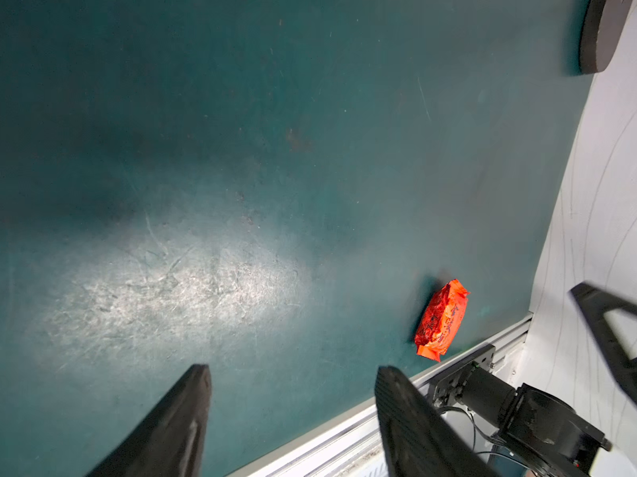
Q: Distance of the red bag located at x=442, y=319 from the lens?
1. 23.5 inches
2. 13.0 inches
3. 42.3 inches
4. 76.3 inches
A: 2. 13.0 inches
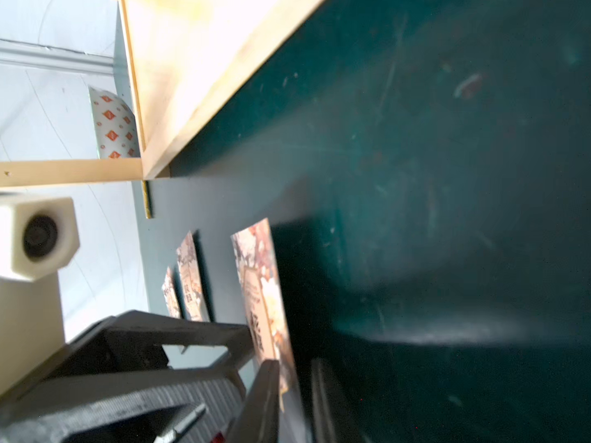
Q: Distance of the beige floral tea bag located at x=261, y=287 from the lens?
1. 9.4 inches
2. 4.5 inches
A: 2. 4.5 inches
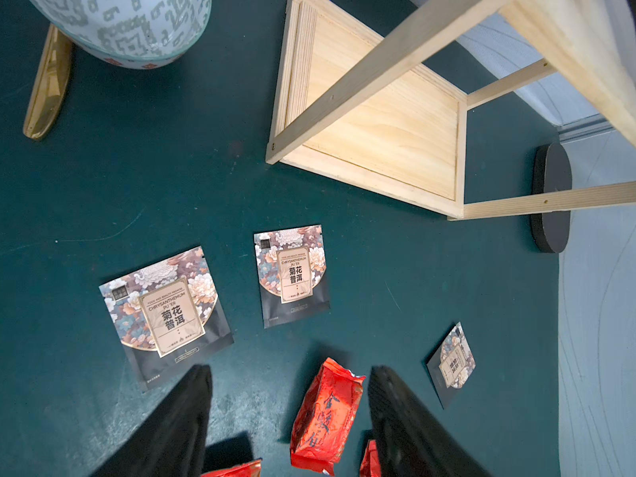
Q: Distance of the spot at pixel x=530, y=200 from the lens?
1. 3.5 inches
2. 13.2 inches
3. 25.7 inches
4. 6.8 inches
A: 2. 13.2 inches
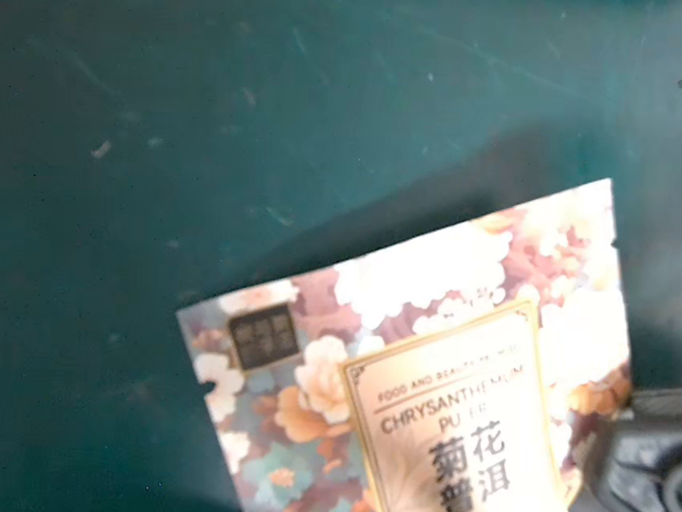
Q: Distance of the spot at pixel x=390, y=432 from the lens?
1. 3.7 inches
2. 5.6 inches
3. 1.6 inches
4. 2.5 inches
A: 1. 3.7 inches
